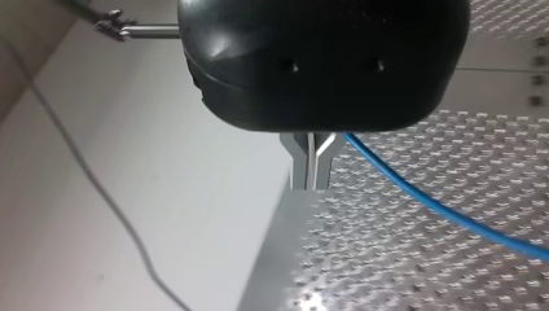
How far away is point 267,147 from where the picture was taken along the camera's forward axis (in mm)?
536

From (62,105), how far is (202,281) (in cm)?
151.9

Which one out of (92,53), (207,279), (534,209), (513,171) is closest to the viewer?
(534,209)

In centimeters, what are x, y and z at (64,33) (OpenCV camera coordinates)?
(-127.6, -80.0, 234.4)

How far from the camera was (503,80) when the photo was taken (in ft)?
1.512

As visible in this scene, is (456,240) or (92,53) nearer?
(456,240)

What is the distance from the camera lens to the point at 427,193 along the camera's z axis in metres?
0.420

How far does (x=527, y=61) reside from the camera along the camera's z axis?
1.519ft

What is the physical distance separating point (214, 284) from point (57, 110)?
5.139 ft

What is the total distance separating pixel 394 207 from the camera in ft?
1.391

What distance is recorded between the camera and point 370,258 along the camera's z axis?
15.88 inches

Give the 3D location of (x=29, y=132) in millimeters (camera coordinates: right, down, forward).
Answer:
(-1140, -160, 1801)

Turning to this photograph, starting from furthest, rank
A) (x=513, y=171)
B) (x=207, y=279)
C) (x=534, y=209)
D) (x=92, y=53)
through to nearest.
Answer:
(x=92, y=53) → (x=207, y=279) → (x=513, y=171) → (x=534, y=209)

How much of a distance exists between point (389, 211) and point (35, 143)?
1718mm

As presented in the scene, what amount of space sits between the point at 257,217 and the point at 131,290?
18.2 cm

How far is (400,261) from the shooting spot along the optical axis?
0.392 metres

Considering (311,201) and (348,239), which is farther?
(311,201)

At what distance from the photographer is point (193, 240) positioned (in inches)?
19.84

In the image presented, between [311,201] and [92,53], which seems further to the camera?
[92,53]

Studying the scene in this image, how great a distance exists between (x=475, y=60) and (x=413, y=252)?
261mm

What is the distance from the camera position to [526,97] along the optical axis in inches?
17.31

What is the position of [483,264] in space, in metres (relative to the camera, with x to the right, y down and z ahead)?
(0.190, 0.090, 0.366)

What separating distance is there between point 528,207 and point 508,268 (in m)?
0.066
